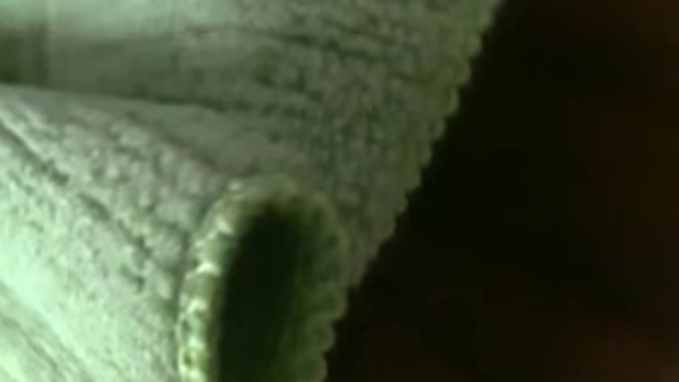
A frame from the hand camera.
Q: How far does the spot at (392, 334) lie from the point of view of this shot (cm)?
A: around 12.2cm
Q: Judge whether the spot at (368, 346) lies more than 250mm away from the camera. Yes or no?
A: no
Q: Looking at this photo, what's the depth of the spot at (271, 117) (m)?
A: around 0.120m
